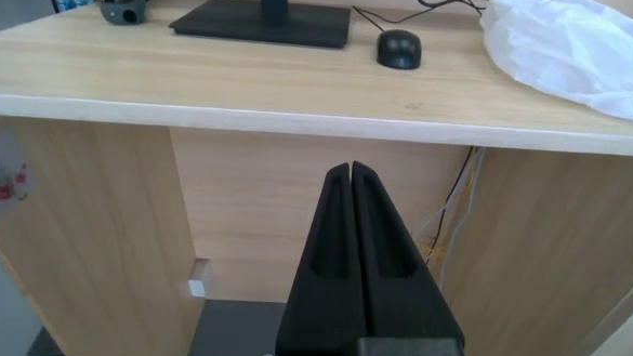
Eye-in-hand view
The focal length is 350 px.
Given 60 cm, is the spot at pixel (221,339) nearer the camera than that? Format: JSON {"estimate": false}
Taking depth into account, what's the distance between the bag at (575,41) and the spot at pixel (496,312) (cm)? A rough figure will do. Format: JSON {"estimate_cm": 58}
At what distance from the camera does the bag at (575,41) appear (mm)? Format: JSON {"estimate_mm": 328}
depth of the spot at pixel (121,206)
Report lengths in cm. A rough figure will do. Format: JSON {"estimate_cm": 63}
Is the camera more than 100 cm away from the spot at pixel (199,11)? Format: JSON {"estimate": false}
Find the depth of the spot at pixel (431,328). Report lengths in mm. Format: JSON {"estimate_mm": 64}
